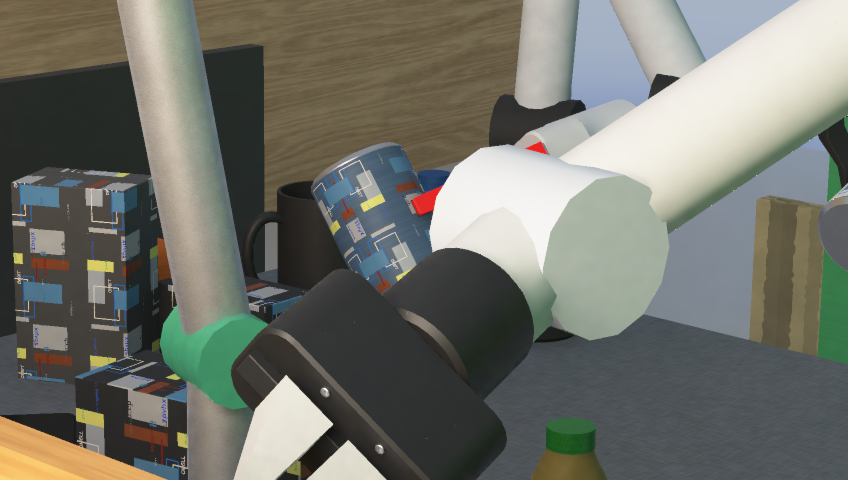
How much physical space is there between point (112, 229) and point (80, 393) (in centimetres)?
19.3

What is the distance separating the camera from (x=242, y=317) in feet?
4.077

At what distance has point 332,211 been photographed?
1483mm

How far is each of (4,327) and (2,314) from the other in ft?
0.044

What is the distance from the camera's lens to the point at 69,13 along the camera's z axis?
4789 millimetres

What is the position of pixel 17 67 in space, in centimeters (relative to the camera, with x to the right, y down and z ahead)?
(-91.7, -38.9, 468.4)

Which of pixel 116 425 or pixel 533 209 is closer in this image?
pixel 533 209

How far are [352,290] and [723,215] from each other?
15.389 feet

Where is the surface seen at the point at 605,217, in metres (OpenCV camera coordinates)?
(0.088, -0.011, 1.005)

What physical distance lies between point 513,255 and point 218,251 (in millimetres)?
298

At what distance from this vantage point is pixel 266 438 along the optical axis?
0.883 m

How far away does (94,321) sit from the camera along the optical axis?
5.426 ft

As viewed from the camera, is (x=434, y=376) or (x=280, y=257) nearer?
(x=434, y=376)

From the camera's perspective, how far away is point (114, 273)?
163.9 centimetres

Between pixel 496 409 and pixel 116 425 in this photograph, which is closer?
pixel 116 425

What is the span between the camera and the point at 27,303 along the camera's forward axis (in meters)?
1.668

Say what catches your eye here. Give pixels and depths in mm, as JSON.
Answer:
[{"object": "box", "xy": [83, 270], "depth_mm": 1646}]

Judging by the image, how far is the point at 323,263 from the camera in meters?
1.829
